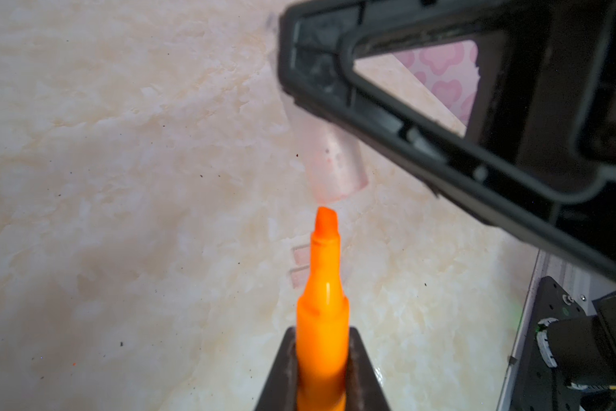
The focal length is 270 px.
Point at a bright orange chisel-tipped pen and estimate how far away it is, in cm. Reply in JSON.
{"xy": [328, 384], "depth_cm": 6.6}
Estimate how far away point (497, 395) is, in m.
0.29
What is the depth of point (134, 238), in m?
0.23
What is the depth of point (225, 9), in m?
0.44
